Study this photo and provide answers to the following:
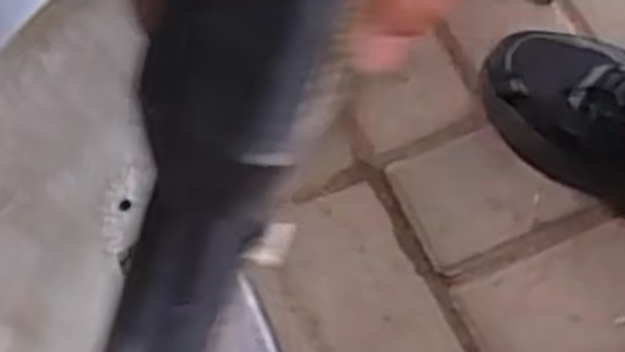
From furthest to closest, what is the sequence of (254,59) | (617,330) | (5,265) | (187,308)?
(617,330) → (5,265) → (187,308) → (254,59)

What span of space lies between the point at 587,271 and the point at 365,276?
0.512 ft

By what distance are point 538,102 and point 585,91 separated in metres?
0.035

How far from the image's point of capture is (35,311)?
0.424m

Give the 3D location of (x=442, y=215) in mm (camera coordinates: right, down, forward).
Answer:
(95, 29, 769)

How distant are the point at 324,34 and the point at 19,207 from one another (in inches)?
10.26

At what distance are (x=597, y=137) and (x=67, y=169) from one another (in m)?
0.415

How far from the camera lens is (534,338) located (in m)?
0.734

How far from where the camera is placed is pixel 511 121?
76.8cm

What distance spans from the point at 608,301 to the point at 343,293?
0.601 feet

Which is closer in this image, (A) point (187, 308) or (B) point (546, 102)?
(A) point (187, 308)

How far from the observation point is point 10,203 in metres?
0.433

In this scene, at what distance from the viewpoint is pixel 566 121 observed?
0.739 metres

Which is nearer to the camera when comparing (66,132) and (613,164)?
(66,132)

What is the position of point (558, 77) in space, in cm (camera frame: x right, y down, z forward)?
(17.5, -7.1, 74.7)

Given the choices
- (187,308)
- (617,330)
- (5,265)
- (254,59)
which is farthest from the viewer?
(617,330)

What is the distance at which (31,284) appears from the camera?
16.81 inches

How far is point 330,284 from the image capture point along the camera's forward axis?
2.464ft

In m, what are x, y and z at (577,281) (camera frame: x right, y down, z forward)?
(0.186, 0.074, 0.749)

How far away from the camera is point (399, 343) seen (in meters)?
0.737

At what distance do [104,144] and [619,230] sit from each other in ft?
1.482

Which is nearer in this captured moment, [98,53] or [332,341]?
[98,53]

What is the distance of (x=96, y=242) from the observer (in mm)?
433
